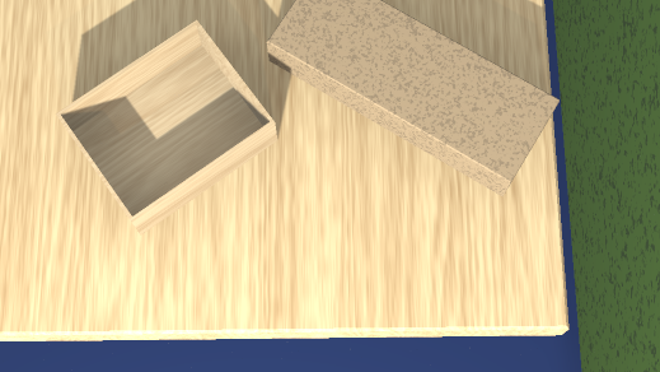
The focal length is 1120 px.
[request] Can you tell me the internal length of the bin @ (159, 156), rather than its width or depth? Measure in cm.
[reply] 10.6 centimeters.
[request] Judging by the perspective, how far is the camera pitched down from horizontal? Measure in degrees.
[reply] 74°.
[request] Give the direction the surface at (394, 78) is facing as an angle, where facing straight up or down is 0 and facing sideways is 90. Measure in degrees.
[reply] 0°.
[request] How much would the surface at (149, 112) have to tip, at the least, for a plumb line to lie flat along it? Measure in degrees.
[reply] 90°.
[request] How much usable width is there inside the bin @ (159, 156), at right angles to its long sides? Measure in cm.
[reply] 8.5 centimeters.
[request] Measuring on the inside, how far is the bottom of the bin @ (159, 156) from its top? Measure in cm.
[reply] 3.4 centimeters.
